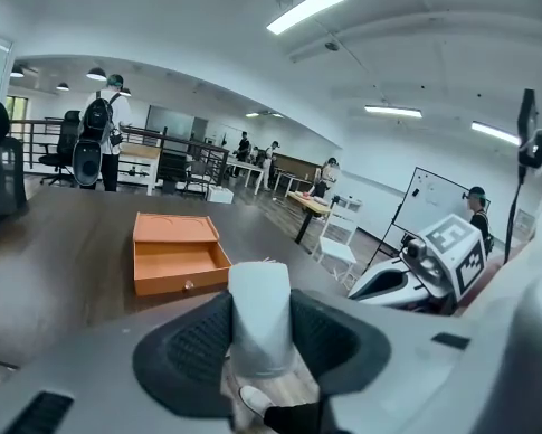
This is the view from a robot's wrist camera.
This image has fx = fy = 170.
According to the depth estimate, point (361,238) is 14 feet from the camera.
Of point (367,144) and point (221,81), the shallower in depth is point (221,81).
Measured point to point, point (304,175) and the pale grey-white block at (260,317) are 19 feet apart.
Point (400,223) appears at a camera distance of 7 feet.
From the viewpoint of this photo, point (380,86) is 9 feet away.
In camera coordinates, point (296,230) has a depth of 11 feet.
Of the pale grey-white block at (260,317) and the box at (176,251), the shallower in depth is the pale grey-white block.
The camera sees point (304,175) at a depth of 18 feet.
